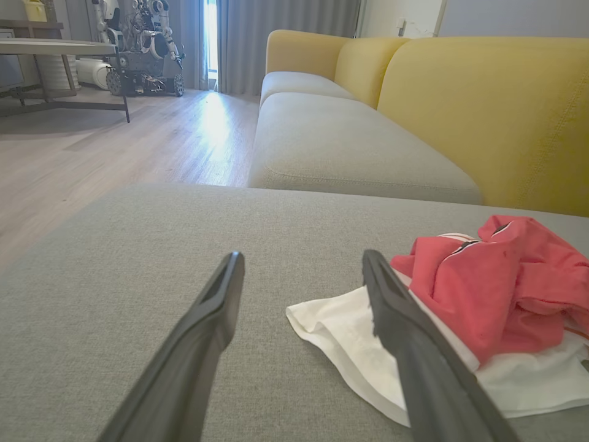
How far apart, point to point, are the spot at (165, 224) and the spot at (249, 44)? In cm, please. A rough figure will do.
Around 363 cm.

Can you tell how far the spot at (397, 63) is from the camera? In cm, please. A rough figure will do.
141 cm.

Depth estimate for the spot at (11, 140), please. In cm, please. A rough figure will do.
About 158 cm from the camera.

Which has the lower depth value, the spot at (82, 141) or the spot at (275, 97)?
It looks like the spot at (275, 97) is nearer.

